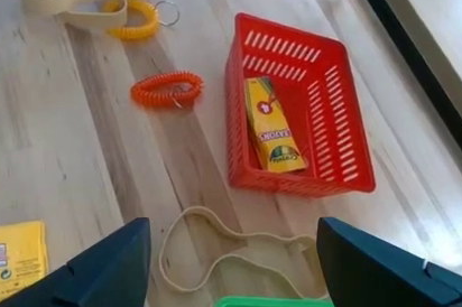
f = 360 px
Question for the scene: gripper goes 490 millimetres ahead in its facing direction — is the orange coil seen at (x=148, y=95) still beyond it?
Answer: No
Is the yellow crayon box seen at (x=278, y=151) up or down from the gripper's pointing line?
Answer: Down
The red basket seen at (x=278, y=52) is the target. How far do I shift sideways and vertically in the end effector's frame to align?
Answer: 57 millimetres right / 38 millimetres up
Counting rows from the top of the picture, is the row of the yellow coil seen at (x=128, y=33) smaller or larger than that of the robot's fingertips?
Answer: Smaller
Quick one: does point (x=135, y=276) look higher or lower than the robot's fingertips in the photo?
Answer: Lower
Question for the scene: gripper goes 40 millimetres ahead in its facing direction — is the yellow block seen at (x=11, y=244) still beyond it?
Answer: Yes
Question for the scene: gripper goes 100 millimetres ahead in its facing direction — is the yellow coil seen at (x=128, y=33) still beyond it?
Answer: Yes
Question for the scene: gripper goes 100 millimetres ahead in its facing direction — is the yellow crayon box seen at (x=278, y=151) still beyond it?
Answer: Yes
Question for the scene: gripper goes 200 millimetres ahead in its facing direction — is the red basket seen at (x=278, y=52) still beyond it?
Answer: Yes
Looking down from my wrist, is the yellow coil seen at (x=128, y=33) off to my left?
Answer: Yes
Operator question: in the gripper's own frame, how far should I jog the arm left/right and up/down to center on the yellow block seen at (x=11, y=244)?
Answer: 128 millimetres left / 64 millimetres down
